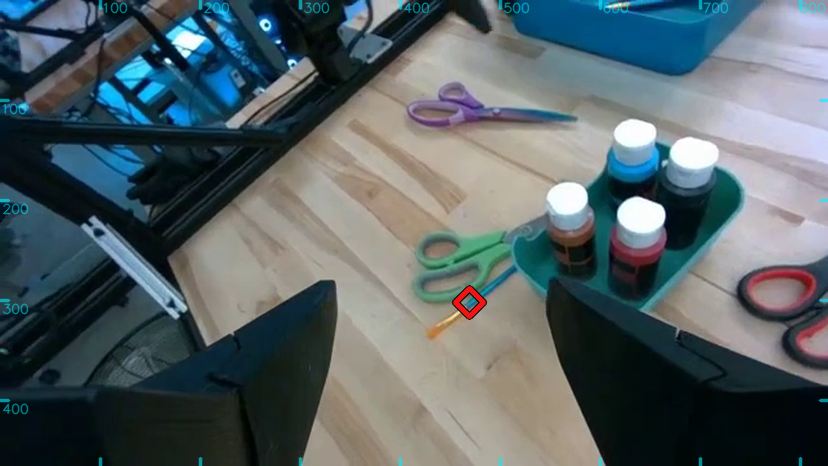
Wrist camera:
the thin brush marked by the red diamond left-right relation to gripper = right
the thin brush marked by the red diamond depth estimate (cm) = 37.8
